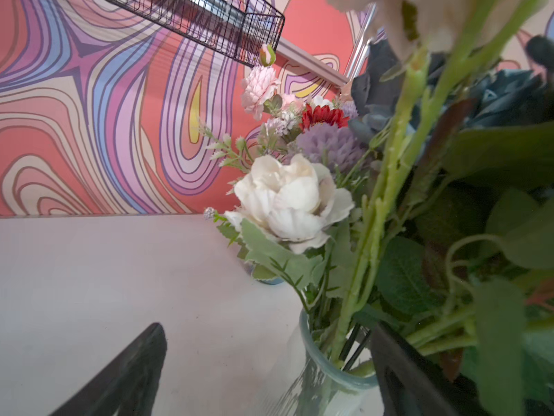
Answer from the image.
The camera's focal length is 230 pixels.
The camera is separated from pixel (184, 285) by 41.6 cm.
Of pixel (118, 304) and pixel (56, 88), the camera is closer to pixel (118, 304).
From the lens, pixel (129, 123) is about 49.0 cm away.
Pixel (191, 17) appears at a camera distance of 46.3 cm.
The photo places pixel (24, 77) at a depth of 37.4 cm.
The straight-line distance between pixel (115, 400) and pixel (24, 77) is 55.6 cm.
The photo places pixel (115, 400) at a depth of 6.4 cm.
